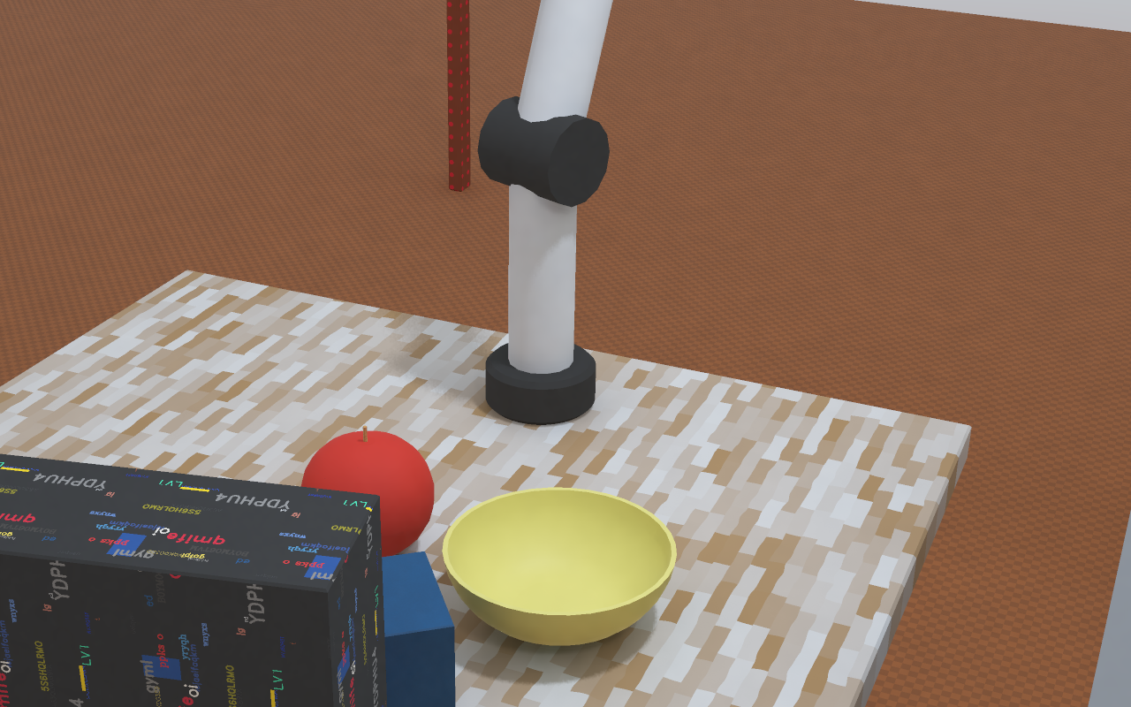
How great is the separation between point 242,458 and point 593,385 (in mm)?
259

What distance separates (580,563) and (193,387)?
0.379m

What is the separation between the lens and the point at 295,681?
0.499 meters

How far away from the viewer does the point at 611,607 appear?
0.932 meters

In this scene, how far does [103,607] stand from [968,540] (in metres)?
2.013

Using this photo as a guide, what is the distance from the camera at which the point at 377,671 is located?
550 millimetres

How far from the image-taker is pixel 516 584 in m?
1.024

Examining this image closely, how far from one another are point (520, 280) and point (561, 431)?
0.114 m

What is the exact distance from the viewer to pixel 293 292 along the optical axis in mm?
1419

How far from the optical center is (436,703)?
2.936 ft

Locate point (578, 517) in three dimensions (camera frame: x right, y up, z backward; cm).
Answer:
(0.8, -10.3, -104.7)

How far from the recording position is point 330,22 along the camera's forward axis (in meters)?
4.797

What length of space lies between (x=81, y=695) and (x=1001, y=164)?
138.75 inches

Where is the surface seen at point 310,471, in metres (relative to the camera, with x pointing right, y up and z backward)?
(-0.157, -0.073, -1.030)

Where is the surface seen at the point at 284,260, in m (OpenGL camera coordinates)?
(-0.545, 0.180, -3.235)

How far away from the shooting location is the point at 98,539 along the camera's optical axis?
50.4 cm

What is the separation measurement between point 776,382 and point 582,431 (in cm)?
163.3

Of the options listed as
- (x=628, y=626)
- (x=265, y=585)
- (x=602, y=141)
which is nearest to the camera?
(x=265, y=585)

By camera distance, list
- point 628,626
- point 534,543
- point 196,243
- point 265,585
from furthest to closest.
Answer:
point 196,243
point 534,543
point 628,626
point 265,585

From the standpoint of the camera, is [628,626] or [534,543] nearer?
[628,626]

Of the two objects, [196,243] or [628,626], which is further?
[196,243]

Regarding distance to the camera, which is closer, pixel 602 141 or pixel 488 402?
pixel 602 141

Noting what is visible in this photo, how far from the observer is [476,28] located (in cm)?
476.6
